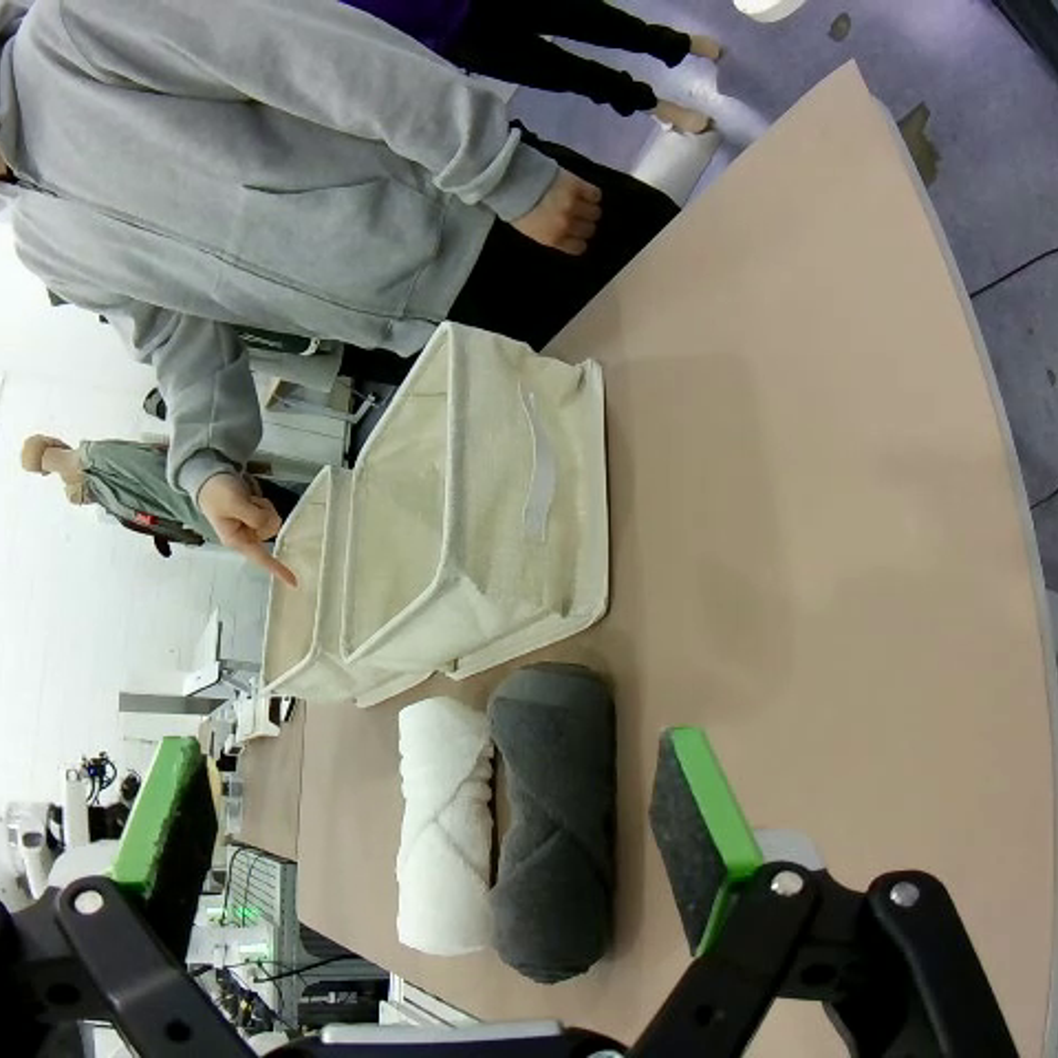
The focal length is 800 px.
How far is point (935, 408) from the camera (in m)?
0.33
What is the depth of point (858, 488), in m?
0.37
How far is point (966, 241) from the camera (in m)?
1.14
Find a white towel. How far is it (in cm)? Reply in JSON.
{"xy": [446, 862], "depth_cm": 60.6}
